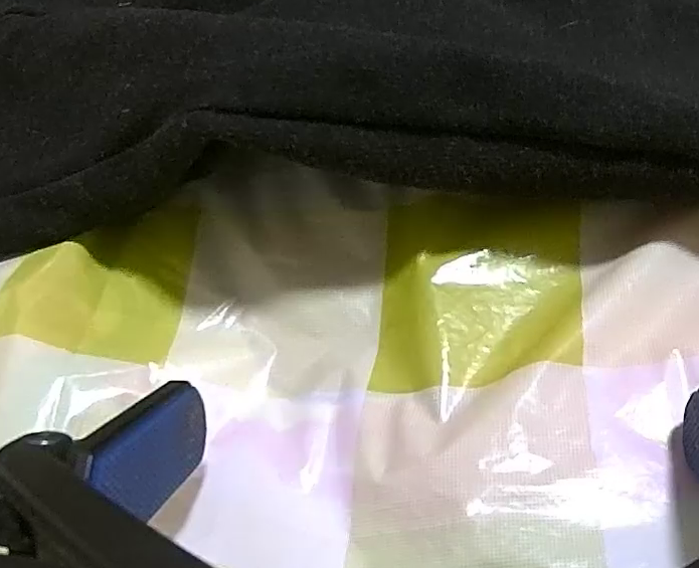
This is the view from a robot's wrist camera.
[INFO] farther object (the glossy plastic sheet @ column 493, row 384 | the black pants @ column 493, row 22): the black pants
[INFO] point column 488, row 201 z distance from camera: 19.6 centimetres
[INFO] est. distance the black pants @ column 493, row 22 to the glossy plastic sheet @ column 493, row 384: 12.5 centimetres
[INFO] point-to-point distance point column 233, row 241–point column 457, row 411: 7.7 centimetres
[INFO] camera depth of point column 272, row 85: 17.6 centimetres
